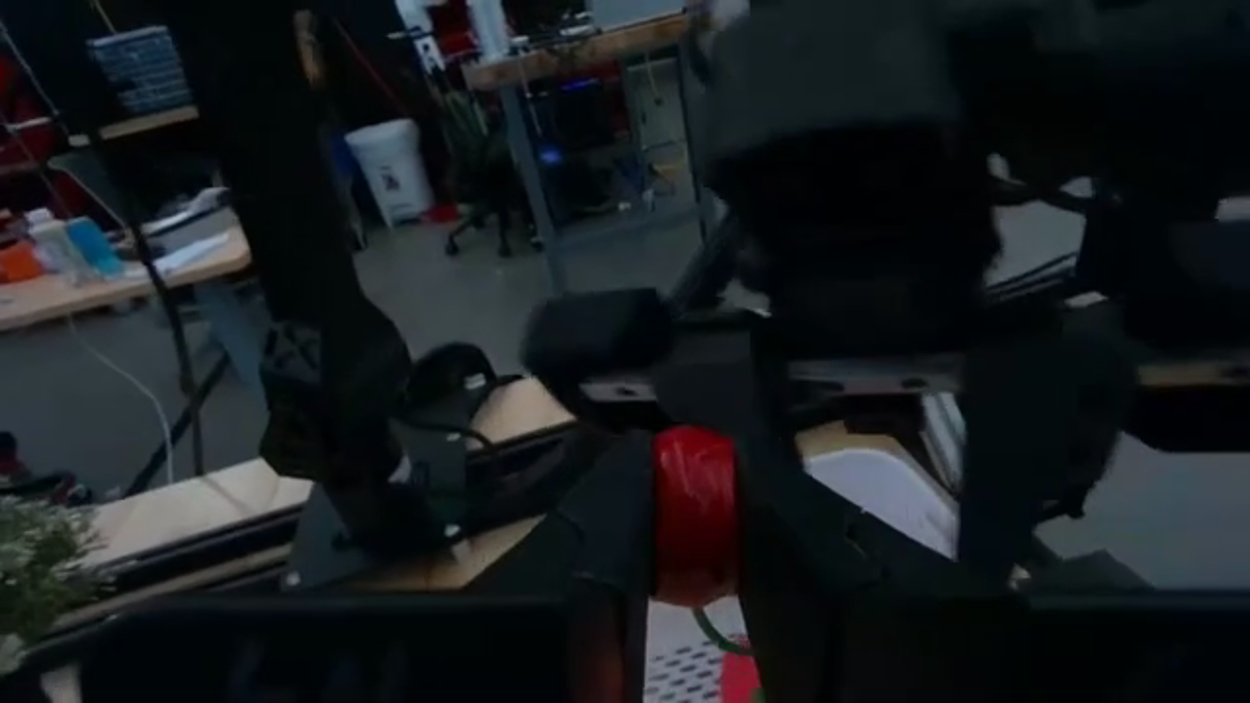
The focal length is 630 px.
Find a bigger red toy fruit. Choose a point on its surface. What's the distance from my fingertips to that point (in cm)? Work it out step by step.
Where the fingertips would meet: at (687, 467), depth: about 11.0 cm
Bigger red toy fruit: at (696, 512), depth: about 9.1 cm
Ahead = object depth - fingertip depth = 9.1 - 11.0 = -1.9 cm
Right of the fingertips: about 0.0 cm
Down from the fingertips: about 0.3 cm
Total distance = sqrt(ahead^2 + right^2 + down^2) = sqrt((-1.9)^2 + 0.0^2 + 0.3^2) = 1.9 cm
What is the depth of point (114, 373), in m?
2.733
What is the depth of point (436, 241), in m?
3.660
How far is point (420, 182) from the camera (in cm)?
397.7
